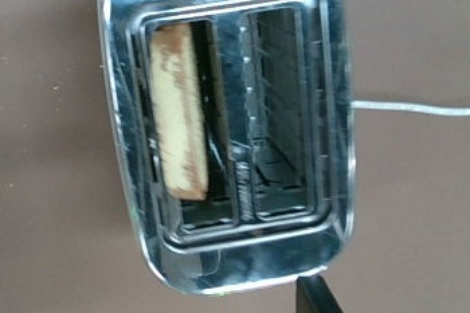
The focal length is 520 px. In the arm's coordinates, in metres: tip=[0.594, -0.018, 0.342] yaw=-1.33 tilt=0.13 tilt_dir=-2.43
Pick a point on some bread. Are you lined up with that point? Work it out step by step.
Bread: pixel (177, 109)
Going straight down, the gripper lands at: (141, 134)
Gap right in the picture: about 0.023 m
Gap up in the picture: about 0.015 m
Picture right, in the arm's axes = (cos(yaw), sin(yaw)) = (cos(-1.33), sin(-1.33)) = (0.238, -0.971)
Picture up, in the arm's axes = (-sin(yaw), cos(yaw)) = (0.971, 0.238)
Move = gap right * picture right + gap up * picture up = 0.023 * (0.238, -0.971) + 0.015 * (0.971, 0.238) = (0.020, -0.019) m
Goal = tip + move = (0.594, -0.018) + (0.020, -0.019) = (0.614, -0.037) m
Distance to move = sqrt(0.020^2 + (-0.019)^2) = 0.028 m
Lined up (within 0.02 m)? 0.028 >= 0.02, so no
